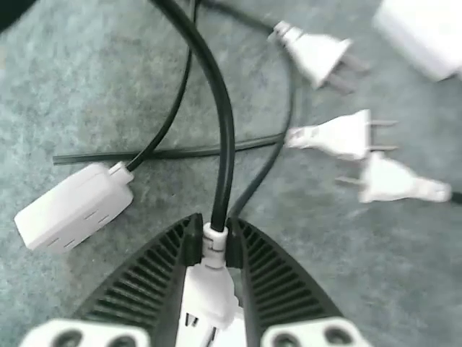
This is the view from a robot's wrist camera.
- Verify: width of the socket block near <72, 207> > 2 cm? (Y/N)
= Y
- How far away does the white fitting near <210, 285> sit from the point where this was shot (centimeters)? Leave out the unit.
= 12.9
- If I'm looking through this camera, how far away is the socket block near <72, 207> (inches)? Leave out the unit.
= 6.1
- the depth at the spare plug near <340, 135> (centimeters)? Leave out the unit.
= 16.1
